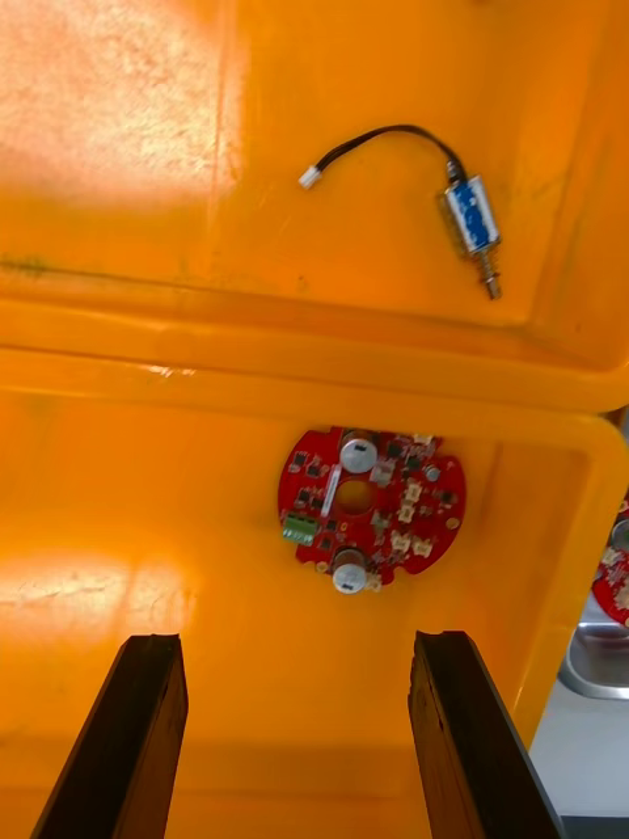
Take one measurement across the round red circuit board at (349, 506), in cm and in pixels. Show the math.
True size ≈ 9.1 cm
Opposite edges: (279, 500), (461, 518)
Size in the image = √((461 - 279)² + (518 - 500)²) = 183 px
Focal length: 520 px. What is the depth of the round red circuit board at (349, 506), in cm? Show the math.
Distance from the camera = focal length × true size / size in the image = 520 × 9.1 / 183 = 25.9 cm
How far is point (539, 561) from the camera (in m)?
0.22
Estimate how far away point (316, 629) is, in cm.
28.6
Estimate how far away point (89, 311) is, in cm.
16.6
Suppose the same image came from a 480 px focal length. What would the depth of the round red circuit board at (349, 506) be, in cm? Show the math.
Distance from the camera = focal length × true size / size in the image = 480 × 9.1 / 183 = 23.9 cm
